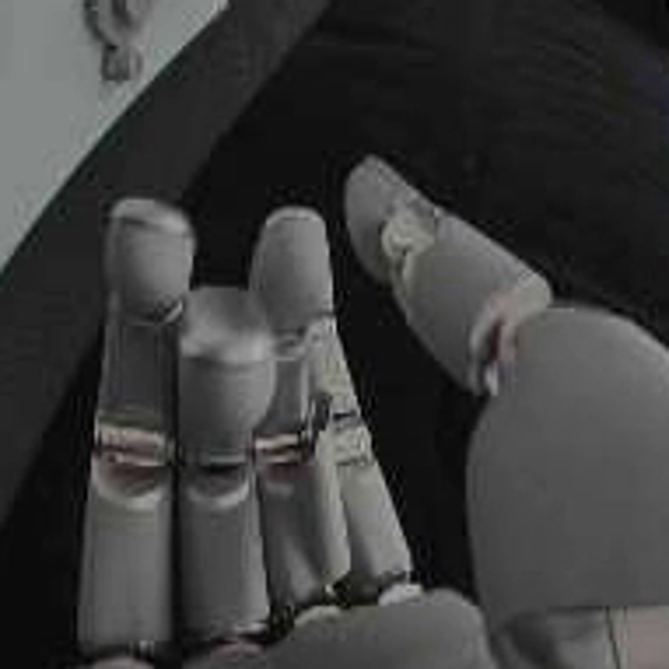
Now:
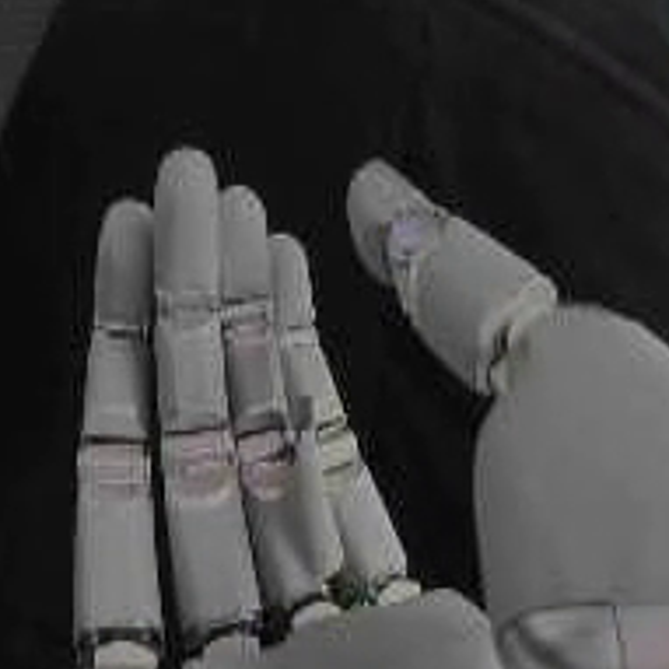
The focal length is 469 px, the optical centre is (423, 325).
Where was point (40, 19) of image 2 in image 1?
[51, 373]
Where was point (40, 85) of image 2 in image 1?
[50, 445]
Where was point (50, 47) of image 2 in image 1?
[62, 401]
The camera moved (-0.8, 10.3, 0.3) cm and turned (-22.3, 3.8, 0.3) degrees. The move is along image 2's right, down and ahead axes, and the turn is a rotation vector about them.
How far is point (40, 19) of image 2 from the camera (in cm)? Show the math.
In image 1: (51, 373)
Lens distortion: too large to triangulate
Depth ≈ 24.1 cm
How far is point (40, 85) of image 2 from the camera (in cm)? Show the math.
In image 1: (50, 445)
Lens distortion: too large to triangulate
Depth ≈ 24.9 cm
